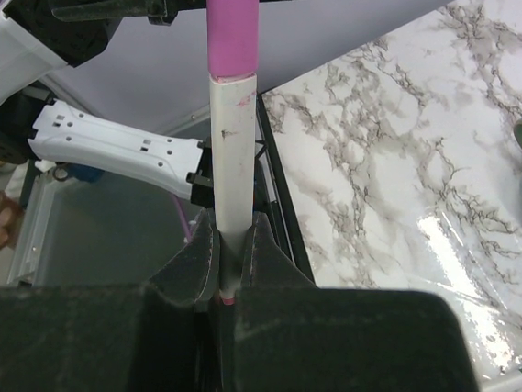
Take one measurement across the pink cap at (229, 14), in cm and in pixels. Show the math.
Real span ≈ 1.2 cm
Edges: (207, 14), (258, 14)
Apparent span = 258 - 207 = 51 px
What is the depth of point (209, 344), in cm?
6.1
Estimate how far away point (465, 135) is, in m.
0.465
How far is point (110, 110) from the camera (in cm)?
71.8
